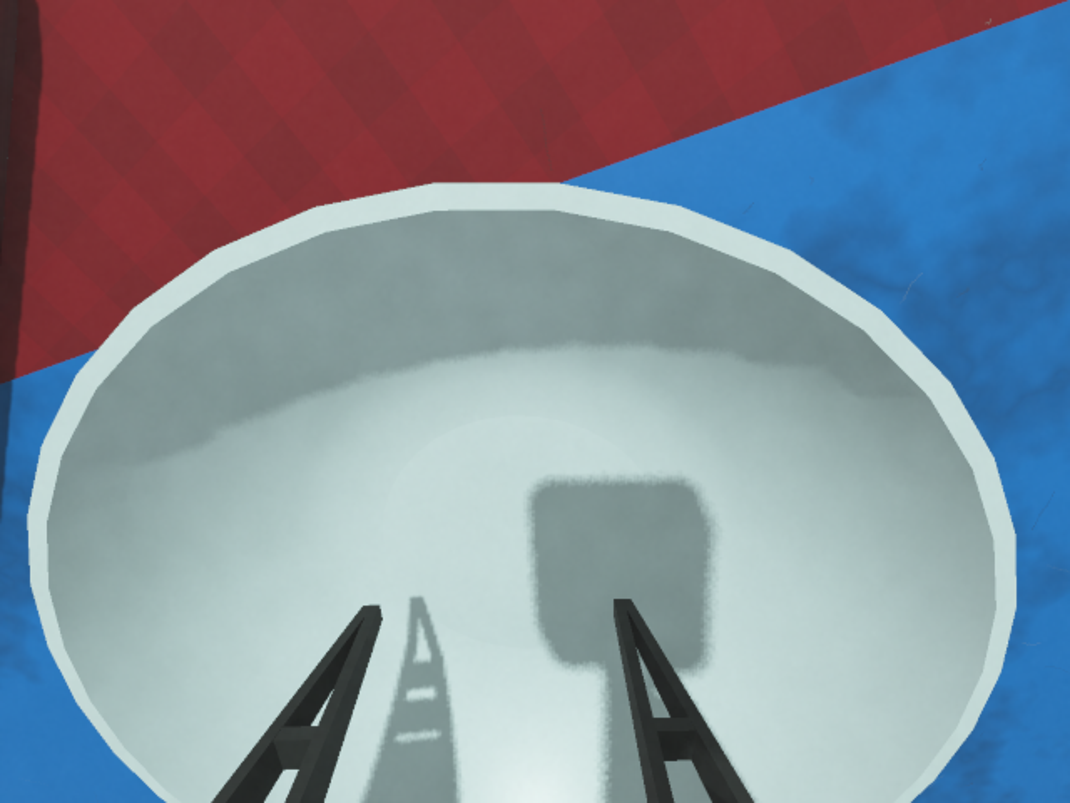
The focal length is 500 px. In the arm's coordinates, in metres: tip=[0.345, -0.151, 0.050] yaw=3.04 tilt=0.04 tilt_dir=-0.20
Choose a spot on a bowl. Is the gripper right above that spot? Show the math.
Bowl: at (512, 507)
Spot straight below the gripper: (505, 547)
Offset right in the image ~ 0.003 m
Offset up in the image ~ 0.012 m
Image right, in the arm's axes = (cos(yaw), sin(yaw)) = (cos(3.04), sin(3.04)) = (-0.995, 0.101)
Image up, in the arm's axes = (-sin(yaw), cos(yaw)) = (-0.101, -0.995)
Move = offset right * image right + offset up * image up = 0.003 * (-0.995, 0.101) + 0.012 * (-0.101, -0.995) = (-0.004, -0.012) m
Target = tip + move = (0.345, -0.151) + (-0.004, -0.012) = (0.341, -0.163) m
Length of the move = sqrt((-0.004)**2 + (-0.012)**2) = 0.013 m
Lined up (within 0.02 m)? 0.013 < 0.02, so yes
